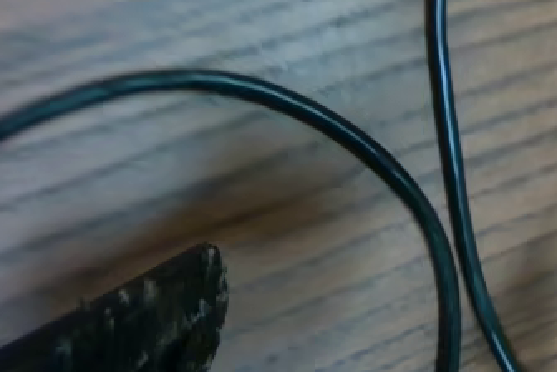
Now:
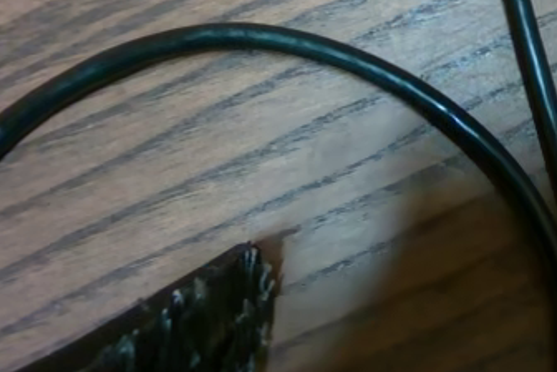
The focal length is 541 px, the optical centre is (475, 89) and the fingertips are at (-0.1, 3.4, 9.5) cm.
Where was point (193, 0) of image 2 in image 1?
[174, 42]
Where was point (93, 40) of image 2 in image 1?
[75, 65]
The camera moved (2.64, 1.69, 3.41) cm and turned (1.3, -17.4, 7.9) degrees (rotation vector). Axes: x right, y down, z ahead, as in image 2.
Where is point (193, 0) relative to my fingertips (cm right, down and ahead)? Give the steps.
Same point in image 1: (174, 42)
Lens distortion: small
With the camera's turn undone = (174, 42) rotated by (-1.3, 17.4, -7.9) degrees = (361, 85)
Shift in x = 361 - 193 = 168 px
Pixels from centre = 361 - 475 = -114 px
Depth = (focal length * move right - pixels from centre * move ahead) / shift = (541 * 2.64 - (-114) * 3.41) / 168 = (1428.24 - (-388.74)) / 168 = 1816.98 / 168 = 10.8 cm
Right of the camera = (x - centre x) * depth / focal length = (193 - 475) * 10.8 / 541 = -5.6 cm
Down from the camera = (y - centre y) * depth / focal length = (0 - 89) * 10.8 / 541 = -1.8 cm
Offset = (right, down, depth) - fingertips = (-5.6, -1.8, 10.8) - (-0.1, 3.4, 9.5) = (-5.5, -5.2, 1.3) cm
If I closed now, would that point be between the fingertips? no
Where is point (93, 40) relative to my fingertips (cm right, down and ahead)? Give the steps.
Same point in image 1: (75, 65)
Lens distortion: small
With the camera's turn undone = (75, 65) rotated by (-1.3, 17.4, -7.9) degrees = (289, 117)
Shift in x = 289 - 93 = 196 px
Pixels from centre = 289 - 475 = -186 px
Depth = (focal length * move right - pixels from centre * move ahead) / shift = (541 * 2.64 - (-186) * 3.41) / 196 = (1428.24 - (-634.26)) / 196 = 2062.5 / 196 = 10.5 cm
Right of the camera = (x - centre x) * depth / focal length = (93 - 475) * 10.5 / 541 = -7.4 cm
Down from the camera = (y - centre y) * depth / focal length = (40 - 89) * 10.5 / 541 = -1.0 cm
Offset = (right, down, depth) - fingertips = (-7.4, -1.0, 10.5) - (-0.1, 3.4, 9.5) = (-7.3, -4.4, 1.0) cm
If I closed now, would that point be between the fingertips? no
